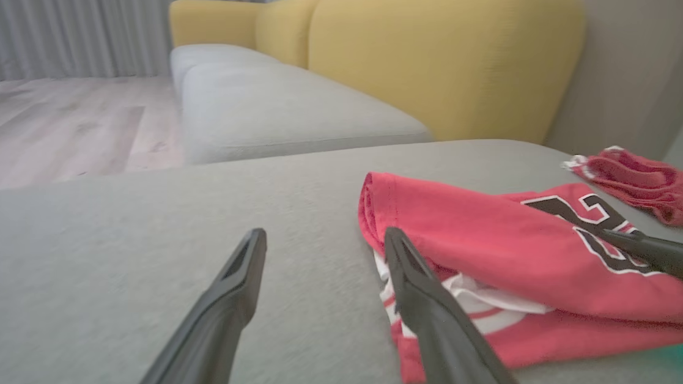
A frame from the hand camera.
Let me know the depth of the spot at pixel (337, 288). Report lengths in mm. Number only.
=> 188
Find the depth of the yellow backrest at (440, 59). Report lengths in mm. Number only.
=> 776
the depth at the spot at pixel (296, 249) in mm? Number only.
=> 216
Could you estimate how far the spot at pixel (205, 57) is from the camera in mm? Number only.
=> 1480
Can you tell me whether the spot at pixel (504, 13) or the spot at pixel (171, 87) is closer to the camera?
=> spot at pixel (504, 13)
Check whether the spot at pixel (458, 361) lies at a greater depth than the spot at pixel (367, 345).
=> Nope
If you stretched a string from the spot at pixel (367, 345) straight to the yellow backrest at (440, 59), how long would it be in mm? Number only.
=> 779
